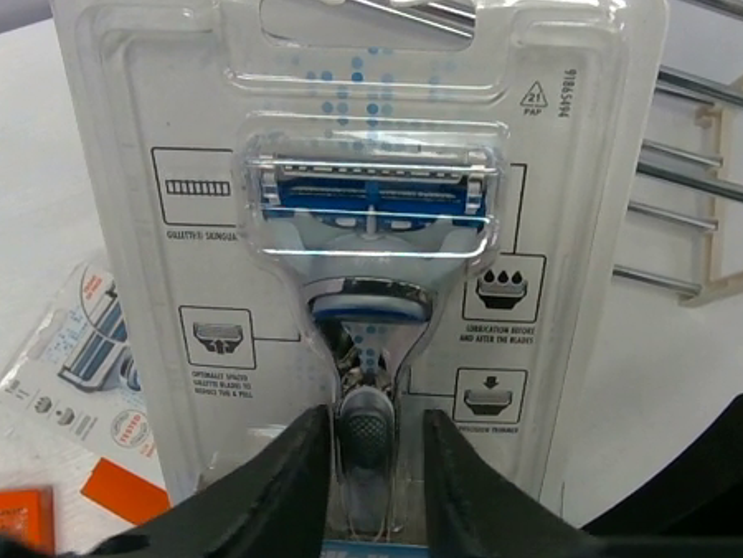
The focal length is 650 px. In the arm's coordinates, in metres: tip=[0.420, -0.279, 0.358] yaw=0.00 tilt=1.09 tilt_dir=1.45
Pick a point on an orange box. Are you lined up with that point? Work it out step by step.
Orange box: at (17, 514)
Spot straight below the gripper: (379, 418)
Offset right in the image ~ -0.172 m
Offset up in the image ~ -0.044 m
Image right, in the arm's axes = (cos(yaw), sin(yaw)) = (cos(0.00), sin(0.00)) = (1.000, 0.000)
Image up, in the arm's axes = (-sin(yaw), cos(yaw)) = (0.000, 1.000)
Move = offset right * image right + offset up * image up = -0.172 * (1.000, 0.000) + (-0.044) * (0.000, 1.000) = (-0.172, -0.044) m
Target = tip + move = (0.420, -0.279) + (-0.172, -0.044) = (0.248, -0.323) m
Length of the move = sqrt((-0.172)**2 + (-0.044)**2) = 0.178 m
Lined up (within 0.02 m)? 0.178 >= 0.02, so no
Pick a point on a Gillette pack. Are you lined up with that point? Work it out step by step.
Gillette pack: at (362, 167)
Spot straight below the gripper: (379, 418)
Offset right in the image ~ -0.011 m
Offset up in the image ~ 0.043 m
Image right, in the arm's axes = (cos(yaw), sin(yaw)) = (cos(0.00), sin(0.00)) = (1.000, 0.000)
Image up, in the arm's axes = (-sin(yaw), cos(yaw)) = (0.000, 1.000)
Move = offset right * image right + offset up * image up = -0.011 * (1.000, 0.000) + 0.043 * (0.000, 1.000) = (-0.011, 0.043) m
Target = tip + move = (0.420, -0.279) + (-0.011, 0.043) = (0.409, -0.236) m
Length of the move = sqrt((-0.011)**2 + 0.043**2) = 0.044 m
Lined up (within 0.02 m)? 0.044 >= 0.02, so no
